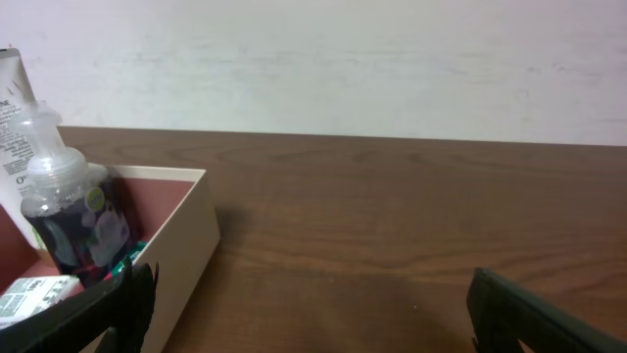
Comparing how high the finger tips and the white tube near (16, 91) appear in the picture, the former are lower.
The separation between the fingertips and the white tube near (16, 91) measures 33 centimetres.
